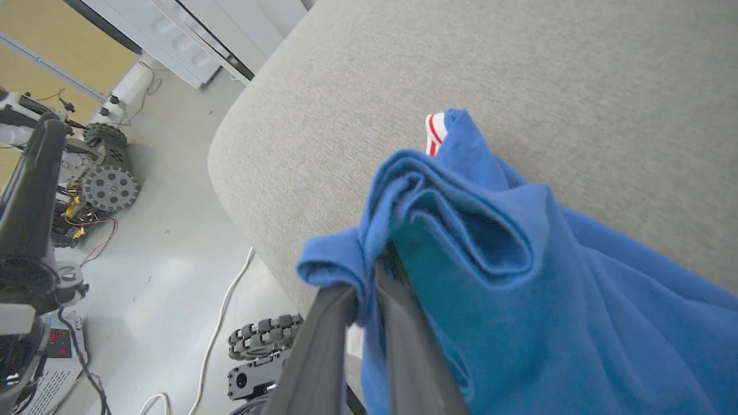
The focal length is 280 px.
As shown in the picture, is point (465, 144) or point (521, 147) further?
point (521, 147)

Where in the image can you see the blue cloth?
(518,277)

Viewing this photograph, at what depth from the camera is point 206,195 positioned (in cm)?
113.7

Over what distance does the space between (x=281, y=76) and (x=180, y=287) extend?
90.4 cm

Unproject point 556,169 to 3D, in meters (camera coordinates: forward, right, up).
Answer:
(0.181, 0.122, 0.024)

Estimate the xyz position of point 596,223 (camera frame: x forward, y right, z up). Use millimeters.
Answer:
(153, 126, -9)

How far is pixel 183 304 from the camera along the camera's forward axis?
92.1 cm

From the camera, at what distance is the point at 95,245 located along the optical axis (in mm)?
1398

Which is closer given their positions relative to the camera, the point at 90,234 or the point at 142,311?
the point at 142,311

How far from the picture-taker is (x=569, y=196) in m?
0.173

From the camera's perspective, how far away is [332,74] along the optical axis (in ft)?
1.083

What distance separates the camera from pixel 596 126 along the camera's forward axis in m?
0.180

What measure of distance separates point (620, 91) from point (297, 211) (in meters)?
0.275

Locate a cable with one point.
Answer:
(219, 322)

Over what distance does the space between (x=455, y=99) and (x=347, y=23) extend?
0.721 ft

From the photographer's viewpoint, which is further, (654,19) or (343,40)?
(343,40)

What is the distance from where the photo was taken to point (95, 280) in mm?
1256

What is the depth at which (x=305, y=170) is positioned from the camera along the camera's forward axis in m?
0.298

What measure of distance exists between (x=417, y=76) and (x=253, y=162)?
21.8cm
